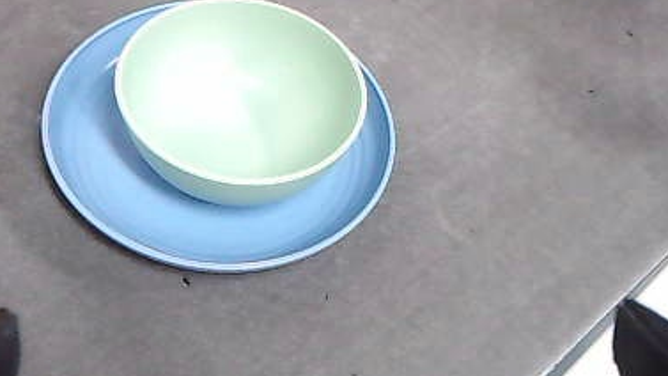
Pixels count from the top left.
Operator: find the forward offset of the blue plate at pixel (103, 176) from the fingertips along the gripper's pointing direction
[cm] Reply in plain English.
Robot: 30.2 cm ahead.
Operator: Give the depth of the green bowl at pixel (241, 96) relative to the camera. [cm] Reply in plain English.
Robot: I'd say 49.4 cm.
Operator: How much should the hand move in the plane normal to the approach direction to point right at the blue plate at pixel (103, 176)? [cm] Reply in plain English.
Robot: Move the gripper 12.0 cm left and 10.6 cm down.
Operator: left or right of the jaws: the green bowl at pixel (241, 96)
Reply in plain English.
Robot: Confirmed: left.
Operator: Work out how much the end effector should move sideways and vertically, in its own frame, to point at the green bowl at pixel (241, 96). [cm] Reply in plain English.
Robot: To line the gripper up with the green bowl at pixel (241, 96) in its own frame, it should move 4.9 cm left and 8.0 cm down.
